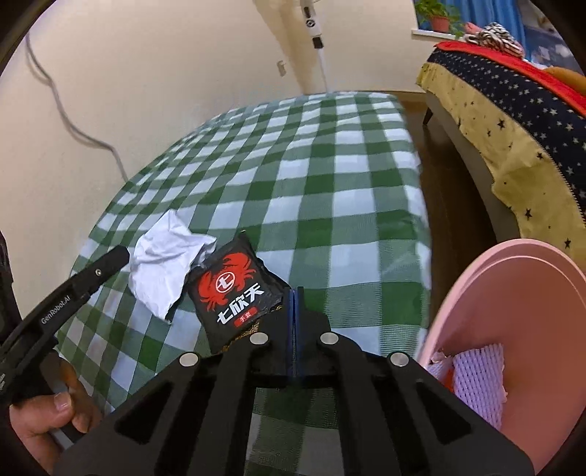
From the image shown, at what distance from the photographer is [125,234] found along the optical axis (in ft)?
0.81

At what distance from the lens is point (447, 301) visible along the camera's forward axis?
0.373ft

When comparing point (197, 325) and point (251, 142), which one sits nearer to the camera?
point (197, 325)

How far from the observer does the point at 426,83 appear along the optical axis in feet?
2.10

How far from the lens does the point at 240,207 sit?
0.21m

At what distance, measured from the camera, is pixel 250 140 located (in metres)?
0.33

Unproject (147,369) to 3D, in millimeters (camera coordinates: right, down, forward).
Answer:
(-116, 102, 129)

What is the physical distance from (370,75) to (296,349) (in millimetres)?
1479

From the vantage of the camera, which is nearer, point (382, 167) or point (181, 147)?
point (382, 167)

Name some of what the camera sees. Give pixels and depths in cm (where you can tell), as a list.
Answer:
- pink bin (520,293)
- black crab-printed wrapper (230,286): 15.1 cm
- green-checked tablecloth (330,190): 18.9 cm

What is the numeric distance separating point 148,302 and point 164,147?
421 millimetres

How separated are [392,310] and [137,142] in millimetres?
511

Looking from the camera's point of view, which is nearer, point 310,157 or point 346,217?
point 346,217

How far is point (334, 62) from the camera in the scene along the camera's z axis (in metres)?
1.01

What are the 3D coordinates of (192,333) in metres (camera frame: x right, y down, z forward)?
(-0.073, 0.067, 0.143)

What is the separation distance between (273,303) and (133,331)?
141 mm

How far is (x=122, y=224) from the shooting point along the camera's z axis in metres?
0.26

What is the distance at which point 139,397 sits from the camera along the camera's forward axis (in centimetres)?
4.3
